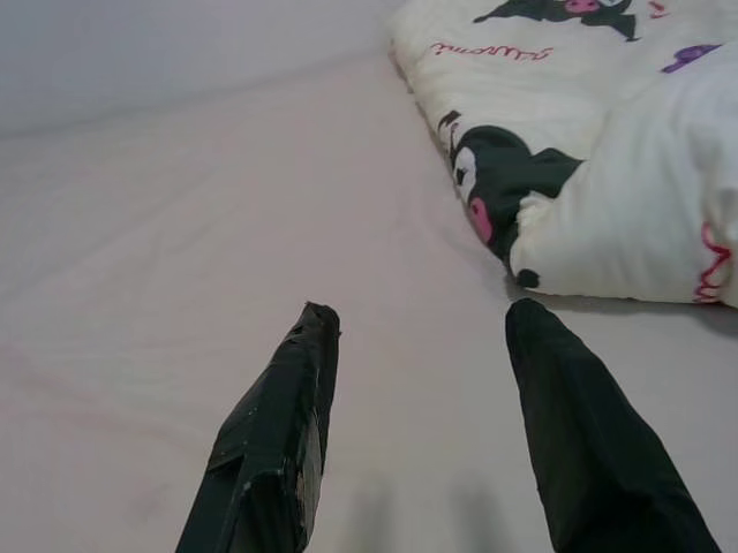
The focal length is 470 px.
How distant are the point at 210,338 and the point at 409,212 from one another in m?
0.21

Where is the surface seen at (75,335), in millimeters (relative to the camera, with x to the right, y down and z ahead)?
(-257, 50, 412)

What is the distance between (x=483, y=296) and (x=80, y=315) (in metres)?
0.36

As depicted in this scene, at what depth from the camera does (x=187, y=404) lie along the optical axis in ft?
1.09

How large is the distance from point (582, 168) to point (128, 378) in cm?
35.7

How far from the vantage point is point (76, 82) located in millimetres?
831

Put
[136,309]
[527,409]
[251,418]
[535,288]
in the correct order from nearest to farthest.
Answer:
1. [251,418]
2. [527,409]
3. [535,288]
4. [136,309]

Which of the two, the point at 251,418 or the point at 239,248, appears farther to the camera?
the point at 239,248

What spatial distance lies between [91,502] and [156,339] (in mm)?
133

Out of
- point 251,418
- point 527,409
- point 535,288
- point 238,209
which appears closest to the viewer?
point 251,418

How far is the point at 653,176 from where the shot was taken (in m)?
0.27

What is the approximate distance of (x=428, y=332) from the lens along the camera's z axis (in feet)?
1.11

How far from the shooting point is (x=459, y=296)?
0.36 metres

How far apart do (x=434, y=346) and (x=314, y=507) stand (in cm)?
25.4

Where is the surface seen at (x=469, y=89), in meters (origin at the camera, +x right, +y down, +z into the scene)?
(0.104, -0.200, 0.498)

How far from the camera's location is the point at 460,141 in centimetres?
44.3

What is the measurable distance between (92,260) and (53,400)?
0.627 feet

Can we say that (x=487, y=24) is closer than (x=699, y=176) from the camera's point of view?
No

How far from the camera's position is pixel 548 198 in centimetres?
35.2

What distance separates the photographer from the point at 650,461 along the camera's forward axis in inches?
2.49

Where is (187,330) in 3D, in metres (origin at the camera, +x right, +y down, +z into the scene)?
(-0.151, 0.042, 0.390)

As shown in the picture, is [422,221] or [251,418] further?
[422,221]

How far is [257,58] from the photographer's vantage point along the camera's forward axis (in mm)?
834
